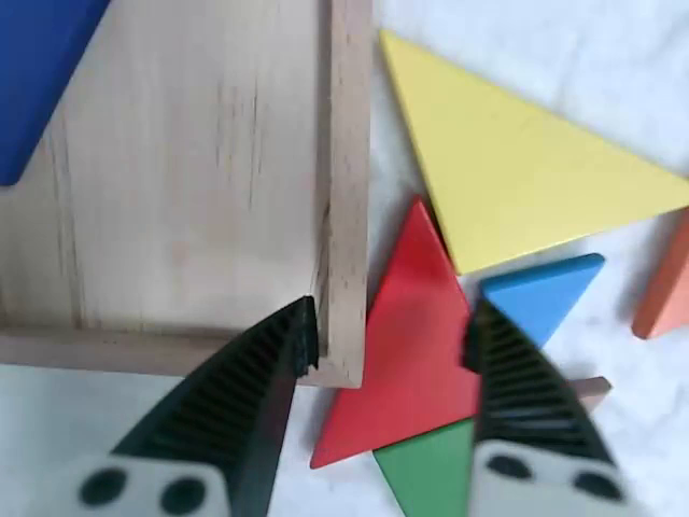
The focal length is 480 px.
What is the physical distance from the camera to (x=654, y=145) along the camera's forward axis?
0.134 meters

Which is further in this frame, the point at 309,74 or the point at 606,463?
the point at 309,74

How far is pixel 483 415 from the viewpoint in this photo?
0.089m

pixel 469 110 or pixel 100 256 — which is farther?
pixel 100 256

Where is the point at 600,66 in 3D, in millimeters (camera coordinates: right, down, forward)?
(65, -51, 130)

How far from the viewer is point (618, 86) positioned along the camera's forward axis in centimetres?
13.1

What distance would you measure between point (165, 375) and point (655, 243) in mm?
151

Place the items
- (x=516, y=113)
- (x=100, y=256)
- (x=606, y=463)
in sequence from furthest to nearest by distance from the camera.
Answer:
1. (x=100, y=256)
2. (x=516, y=113)
3. (x=606, y=463)

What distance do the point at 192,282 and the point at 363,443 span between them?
7.3 centimetres

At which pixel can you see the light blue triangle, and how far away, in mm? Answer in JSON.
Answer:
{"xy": [539, 293], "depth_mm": 136}

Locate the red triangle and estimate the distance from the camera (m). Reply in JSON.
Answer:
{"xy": [405, 345], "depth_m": 0.144}

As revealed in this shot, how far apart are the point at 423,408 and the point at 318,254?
5.7cm

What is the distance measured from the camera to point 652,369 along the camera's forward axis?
0.488 ft

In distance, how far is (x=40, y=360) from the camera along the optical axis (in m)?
0.153

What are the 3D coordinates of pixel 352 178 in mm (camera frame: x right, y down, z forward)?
(-1, -22, 131)

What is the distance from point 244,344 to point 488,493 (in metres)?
0.060

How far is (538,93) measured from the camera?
0.435 feet

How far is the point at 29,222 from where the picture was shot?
149 mm

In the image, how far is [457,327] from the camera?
141 millimetres
